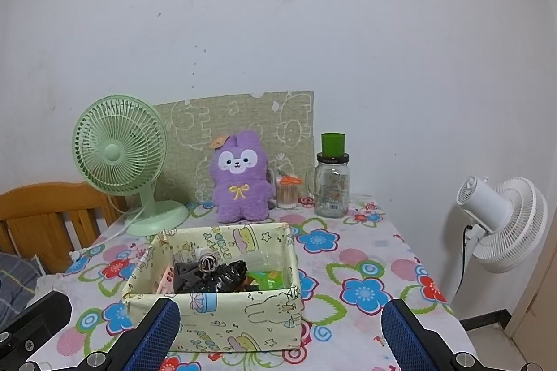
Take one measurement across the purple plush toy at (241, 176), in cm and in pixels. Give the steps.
Actual size: about 12.4 cm
Edges: (212, 179), (265, 174)
Apparent size = sqrt((265 - 212)^2 + (179 - 174)^2) = 53 px
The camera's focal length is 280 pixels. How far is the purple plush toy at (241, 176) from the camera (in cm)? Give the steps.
Distance = focal length * actual size / apparent size = 280 * 12.4 / 53 = 65.5 cm
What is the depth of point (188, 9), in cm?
51.1
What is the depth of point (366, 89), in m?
0.62
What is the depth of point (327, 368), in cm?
28.1
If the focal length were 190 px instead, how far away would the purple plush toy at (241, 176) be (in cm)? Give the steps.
Distance = focal length * actual size / apparent size = 190 * 12.4 / 53 = 44.5 cm
